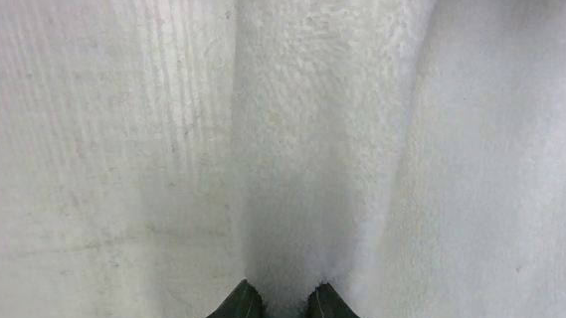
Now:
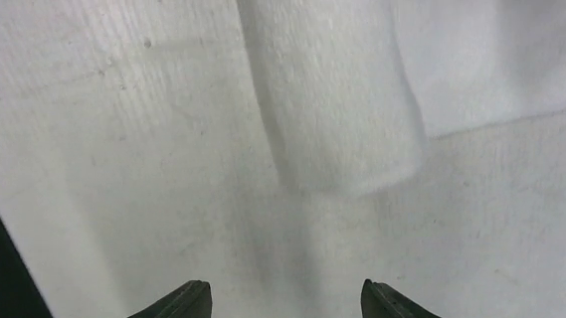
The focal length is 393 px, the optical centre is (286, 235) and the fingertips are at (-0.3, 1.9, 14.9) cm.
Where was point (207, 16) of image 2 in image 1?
[220, 209]
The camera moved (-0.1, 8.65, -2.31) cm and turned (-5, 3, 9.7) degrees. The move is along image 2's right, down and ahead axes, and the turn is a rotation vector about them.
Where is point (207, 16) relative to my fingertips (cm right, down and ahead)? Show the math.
In image 1: (220, 209)
Lens distortion: small
Corrected for the turn = (220, 209) rotated by (5, -3, -9.7) degrees = (192, 187)
Parallax in y = 187 - 16 = 171 px
Pixels from centre = 187 - 235 = -48 px
Depth = (focal length × move down - pixels from centre × move ahead) / parallax = (393 × 8.65 - (-48) × (-2.31)) / 171 = (3399.45 - 110.88) / 171 = 3288.57 / 171 = 19.2 cm
Right of the camera = (x - centre x) × depth / focal length = (207 - 286) × 19.2 / 393 = -3.9 cm
Down from the camera = (y - centre y) × depth / focal length = (16 - 235) × 19.2 / 393 = -10.7 cm
From the fingertips = (right, down, depth) - fingertips = (-3.9, -10.7, 19.2) - (-0.3, 1.9, 14.9) = (-3.6, -12.6, 4.3) cm
Between the fingers? no
